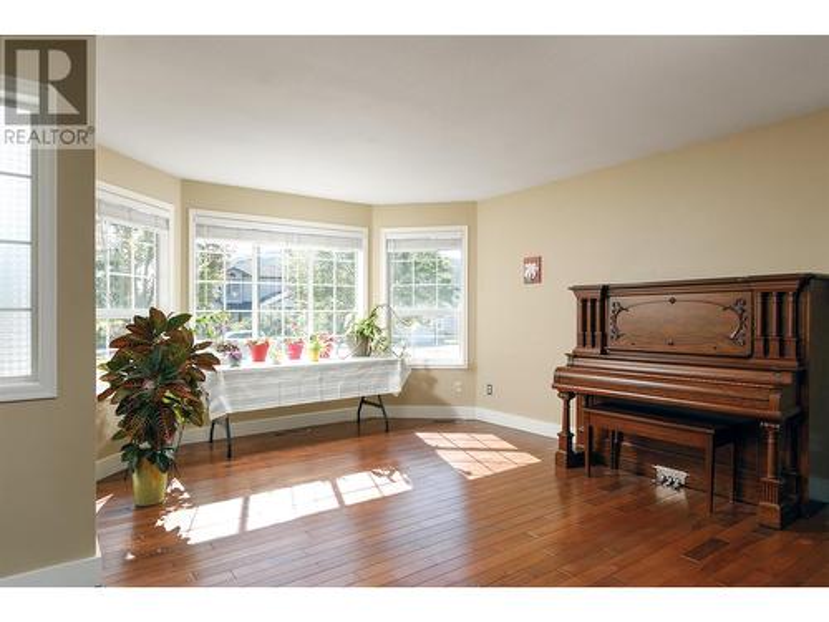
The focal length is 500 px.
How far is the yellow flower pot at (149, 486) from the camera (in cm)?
311.5
